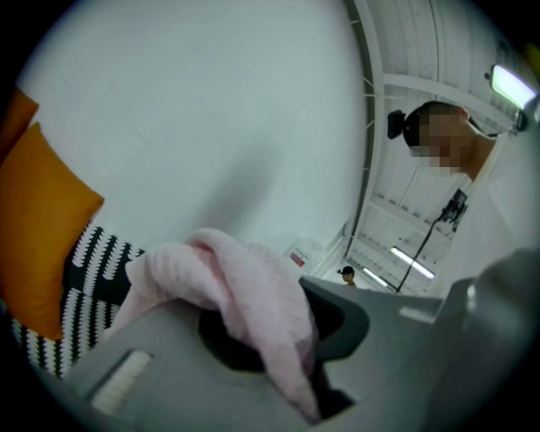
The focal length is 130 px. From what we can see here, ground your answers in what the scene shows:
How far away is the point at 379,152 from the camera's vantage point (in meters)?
1.29

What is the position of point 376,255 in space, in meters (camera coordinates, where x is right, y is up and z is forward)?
(3.685, -1.436, 3.732)

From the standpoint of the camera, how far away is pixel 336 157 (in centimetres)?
105.8

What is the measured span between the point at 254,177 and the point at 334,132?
2.602 feet

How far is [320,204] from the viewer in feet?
4.21

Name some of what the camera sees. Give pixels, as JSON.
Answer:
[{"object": "pink cloth", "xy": [245, 295]}]

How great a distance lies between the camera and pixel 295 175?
84.5cm

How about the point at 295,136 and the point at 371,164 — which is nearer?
the point at 295,136

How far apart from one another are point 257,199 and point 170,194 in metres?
0.45

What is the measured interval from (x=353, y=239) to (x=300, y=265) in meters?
3.80

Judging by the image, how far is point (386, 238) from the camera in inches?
108.93

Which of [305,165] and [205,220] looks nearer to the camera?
[205,220]

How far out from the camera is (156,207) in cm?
41.5

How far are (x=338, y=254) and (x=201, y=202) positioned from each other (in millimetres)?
5357

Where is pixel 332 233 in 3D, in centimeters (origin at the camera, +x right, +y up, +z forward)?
(107.0, -32.8, 217.7)

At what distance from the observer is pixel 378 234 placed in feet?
9.66

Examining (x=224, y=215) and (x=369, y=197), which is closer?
(x=224, y=215)

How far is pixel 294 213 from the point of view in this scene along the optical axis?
3.457 ft
